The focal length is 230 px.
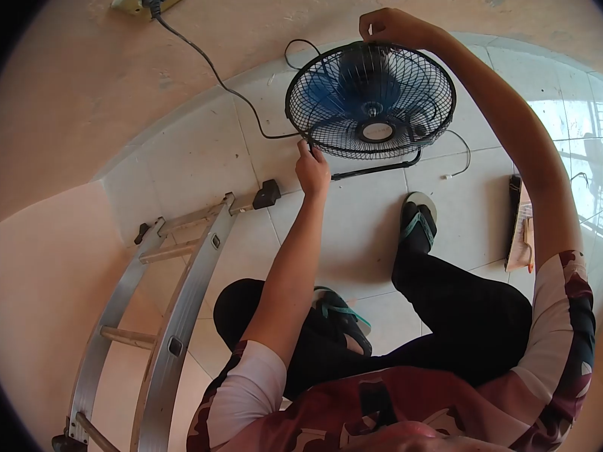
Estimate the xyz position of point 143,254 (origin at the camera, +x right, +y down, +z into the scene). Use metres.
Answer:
(-0.478, 0.082, 0.578)

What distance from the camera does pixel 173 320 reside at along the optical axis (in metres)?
0.327

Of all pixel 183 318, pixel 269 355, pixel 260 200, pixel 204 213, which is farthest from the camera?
pixel 204 213

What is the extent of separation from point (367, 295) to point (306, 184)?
0.423m

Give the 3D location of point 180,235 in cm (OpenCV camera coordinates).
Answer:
(-43.1, 3.1, 74.2)

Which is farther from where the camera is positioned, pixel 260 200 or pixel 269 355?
pixel 260 200

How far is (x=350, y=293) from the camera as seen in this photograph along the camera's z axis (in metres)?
0.734

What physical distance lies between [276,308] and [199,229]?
0.472m

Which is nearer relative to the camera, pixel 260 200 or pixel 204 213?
pixel 260 200

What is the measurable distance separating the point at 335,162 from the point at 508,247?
2.237 feet

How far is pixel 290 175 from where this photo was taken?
2.105ft

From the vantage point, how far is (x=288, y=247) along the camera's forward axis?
1.371 feet

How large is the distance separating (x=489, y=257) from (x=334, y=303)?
1.845 feet

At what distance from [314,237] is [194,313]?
0.918ft

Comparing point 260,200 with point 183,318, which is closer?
point 183,318

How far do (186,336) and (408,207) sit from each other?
593mm

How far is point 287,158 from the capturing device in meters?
0.623

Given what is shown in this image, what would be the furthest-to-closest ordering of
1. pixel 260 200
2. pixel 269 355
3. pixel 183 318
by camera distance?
1. pixel 260 200
2. pixel 183 318
3. pixel 269 355

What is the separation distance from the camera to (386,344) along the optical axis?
2.672 ft

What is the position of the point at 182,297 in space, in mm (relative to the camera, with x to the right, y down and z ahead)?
(-216, 126, 366)

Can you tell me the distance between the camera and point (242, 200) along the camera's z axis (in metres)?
0.620

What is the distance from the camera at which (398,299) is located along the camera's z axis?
0.721 metres

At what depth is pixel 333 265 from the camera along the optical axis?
0.700 meters
